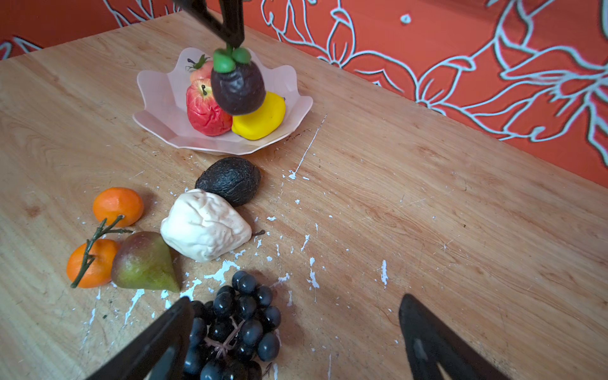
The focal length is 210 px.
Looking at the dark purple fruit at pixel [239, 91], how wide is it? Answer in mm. About 55 mm.
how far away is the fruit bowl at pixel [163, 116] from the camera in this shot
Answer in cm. 31.5 cm, roughly.
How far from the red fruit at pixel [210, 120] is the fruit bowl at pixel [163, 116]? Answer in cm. Around 7.3 cm.
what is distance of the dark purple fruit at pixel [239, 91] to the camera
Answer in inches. It's 8.8 in away.
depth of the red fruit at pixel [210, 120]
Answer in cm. About 30.8 cm.
